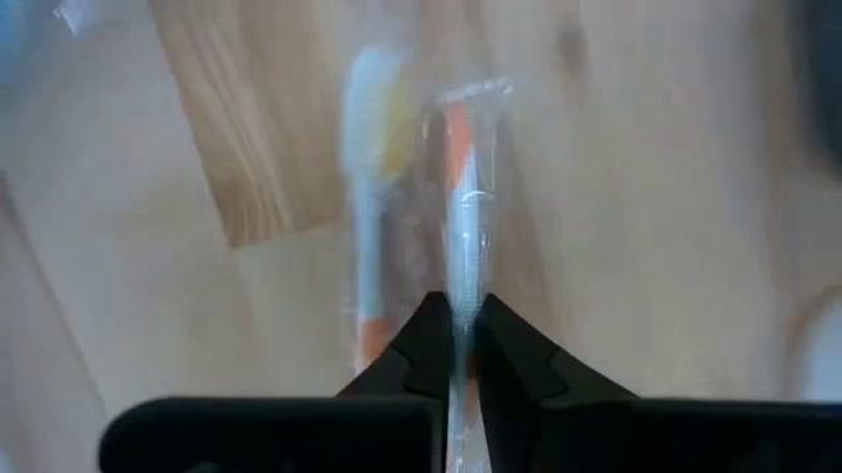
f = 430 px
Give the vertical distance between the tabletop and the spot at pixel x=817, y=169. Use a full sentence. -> The spot at pixel x=817, y=169 is 0.0 cm above the tabletop.
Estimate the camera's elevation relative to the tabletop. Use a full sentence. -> The lens's height over the tabletop is 11.5 cm.
